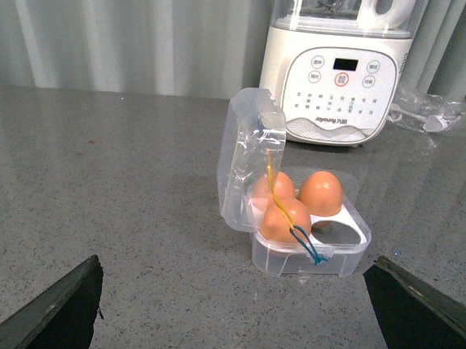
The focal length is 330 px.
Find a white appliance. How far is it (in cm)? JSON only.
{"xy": [336, 53], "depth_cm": 43.4}
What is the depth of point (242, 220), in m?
0.268
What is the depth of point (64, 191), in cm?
37.6
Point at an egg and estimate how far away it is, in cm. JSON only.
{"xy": [274, 227], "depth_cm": 26.1}
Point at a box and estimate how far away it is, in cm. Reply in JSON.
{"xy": [255, 133], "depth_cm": 22.1}
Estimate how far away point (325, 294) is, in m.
0.264
